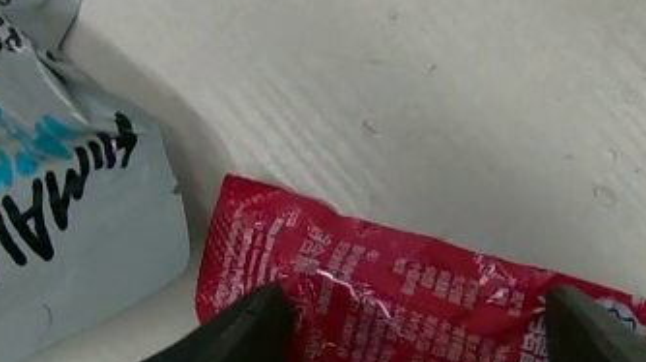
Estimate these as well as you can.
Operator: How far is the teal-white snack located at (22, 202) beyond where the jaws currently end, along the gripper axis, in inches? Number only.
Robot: 1.0
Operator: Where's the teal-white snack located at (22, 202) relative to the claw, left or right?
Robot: left
